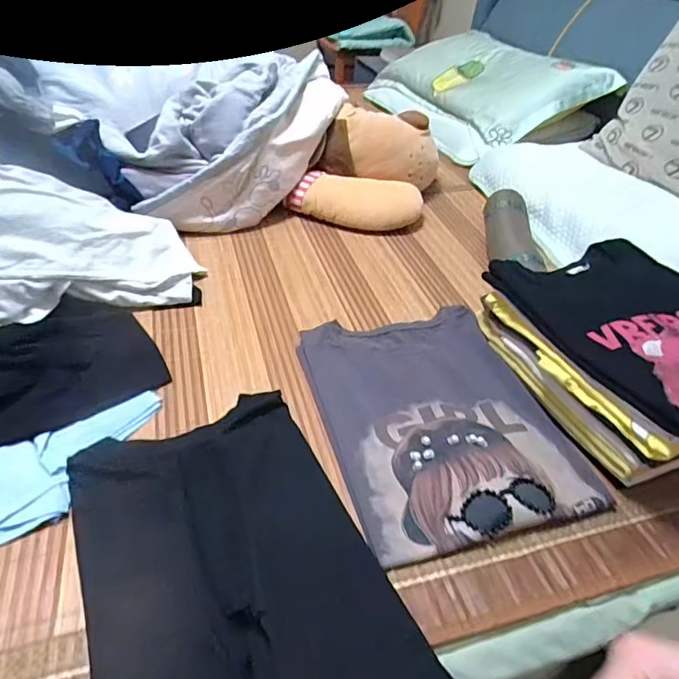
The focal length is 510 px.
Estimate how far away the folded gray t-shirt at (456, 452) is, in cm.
64.9
